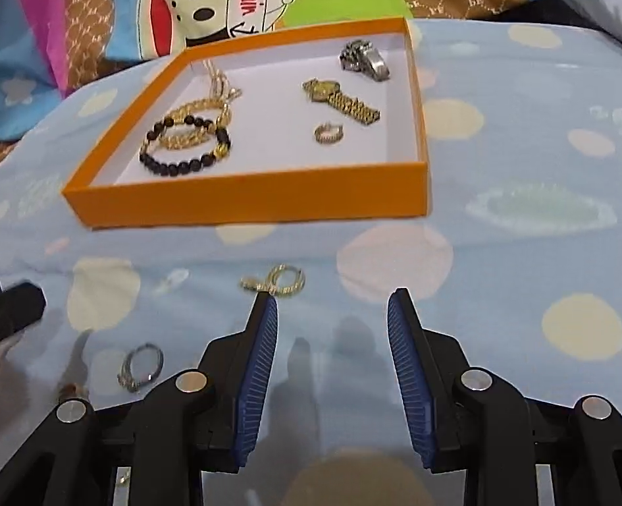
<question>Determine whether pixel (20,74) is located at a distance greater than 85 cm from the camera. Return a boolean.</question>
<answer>false</answer>
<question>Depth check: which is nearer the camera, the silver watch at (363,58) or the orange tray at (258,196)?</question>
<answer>the orange tray</answer>
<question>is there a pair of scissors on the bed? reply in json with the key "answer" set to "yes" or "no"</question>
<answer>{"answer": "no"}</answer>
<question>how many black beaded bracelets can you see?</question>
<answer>just one</answer>
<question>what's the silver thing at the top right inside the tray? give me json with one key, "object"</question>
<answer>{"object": "silver watch"}</answer>
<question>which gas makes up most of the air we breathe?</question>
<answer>nitrogen</answer>
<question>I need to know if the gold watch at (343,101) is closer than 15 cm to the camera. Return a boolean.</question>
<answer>false</answer>
